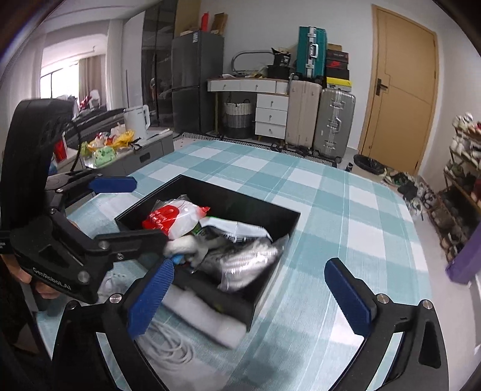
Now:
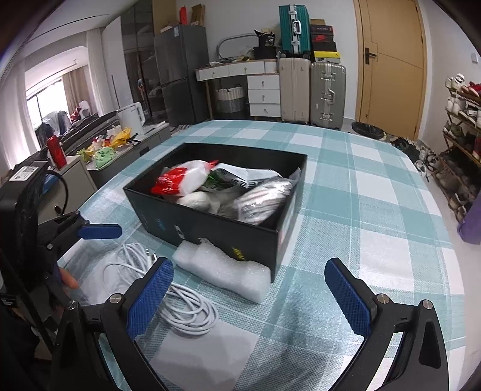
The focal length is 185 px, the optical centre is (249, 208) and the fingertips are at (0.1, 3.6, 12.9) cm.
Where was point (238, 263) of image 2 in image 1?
[217, 315]
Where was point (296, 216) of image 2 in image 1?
[280, 270]
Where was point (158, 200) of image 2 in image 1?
[147, 236]
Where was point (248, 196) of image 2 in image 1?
[232, 263]
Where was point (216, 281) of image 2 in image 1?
[196, 325]
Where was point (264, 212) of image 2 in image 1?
[246, 279]
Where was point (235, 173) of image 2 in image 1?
[224, 229]
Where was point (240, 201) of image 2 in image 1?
[224, 266]
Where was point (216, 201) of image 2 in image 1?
[204, 247]
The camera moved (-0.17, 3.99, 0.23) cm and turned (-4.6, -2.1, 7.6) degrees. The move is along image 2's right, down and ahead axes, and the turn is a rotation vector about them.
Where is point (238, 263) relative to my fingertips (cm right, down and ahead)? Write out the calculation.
Match in image 1: (217, 315)
Lens distortion: too large to triangulate
Depth ≈ 14.4 cm
Right of the camera ≈ -0.9 cm
Down from the camera ≈ 4.5 cm
Offset = (right, down, depth) - fingertips = (-0.9, 4.5, 14.4) - (0.1, 3.6, 12.9) = (-1.0, 0.9, 1.5) cm
Would the fingertips close on that exact spot? maybe
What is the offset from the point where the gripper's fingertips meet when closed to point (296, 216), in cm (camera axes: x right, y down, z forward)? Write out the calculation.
Match in image 1: (280, 270)
Lens distortion: too large to triangulate
Depth ≈ 21.1 cm
Right of the camera ≈ 5.5 cm
Down from the camera ≈ 1.0 cm
Offset = (right, down, depth) - fingertips = (5.5, 1.0, 21.1) - (0.1, 3.6, 12.9) = (5.4, -2.6, 8.2) cm
Would the fingertips close on that exact spot? no
